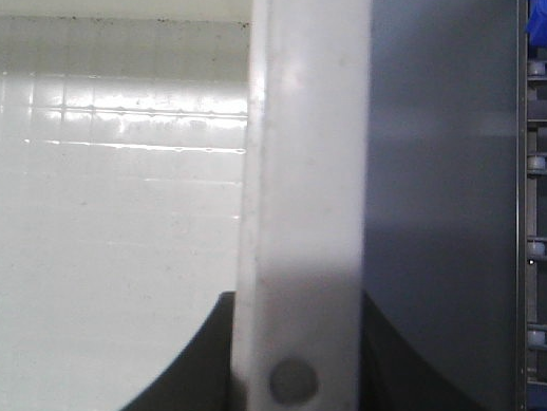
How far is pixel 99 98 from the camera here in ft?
1.097

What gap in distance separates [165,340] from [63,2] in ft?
0.646

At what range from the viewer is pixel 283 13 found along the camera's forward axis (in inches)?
2.99

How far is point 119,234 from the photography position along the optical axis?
319mm

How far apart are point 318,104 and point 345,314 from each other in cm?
3.0

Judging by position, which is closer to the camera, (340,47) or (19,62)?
(340,47)

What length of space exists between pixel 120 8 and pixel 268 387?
10.49 inches

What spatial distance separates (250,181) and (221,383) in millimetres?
31

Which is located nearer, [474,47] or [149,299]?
[149,299]

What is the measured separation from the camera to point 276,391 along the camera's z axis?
7.2 centimetres

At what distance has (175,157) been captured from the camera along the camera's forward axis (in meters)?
0.316

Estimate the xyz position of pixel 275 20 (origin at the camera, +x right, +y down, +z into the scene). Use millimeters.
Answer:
(0, -27, 76)

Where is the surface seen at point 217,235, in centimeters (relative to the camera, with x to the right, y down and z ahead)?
(-3.2, 1.7, 30.2)

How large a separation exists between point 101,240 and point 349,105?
0.274 m

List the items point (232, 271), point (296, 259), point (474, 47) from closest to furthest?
point (296, 259) < point (232, 271) < point (474, 47)

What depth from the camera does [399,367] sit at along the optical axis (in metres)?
0.083

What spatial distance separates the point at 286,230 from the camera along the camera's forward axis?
0.074 metres

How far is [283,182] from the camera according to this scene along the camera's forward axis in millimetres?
75

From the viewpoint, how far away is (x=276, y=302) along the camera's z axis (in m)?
0.072

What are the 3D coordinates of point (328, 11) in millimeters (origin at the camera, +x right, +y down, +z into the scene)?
(8, -29, 76)

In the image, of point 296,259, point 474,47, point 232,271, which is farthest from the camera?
point 474,47

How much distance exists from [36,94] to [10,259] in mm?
109

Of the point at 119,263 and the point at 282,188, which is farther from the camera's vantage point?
the point at 119,263
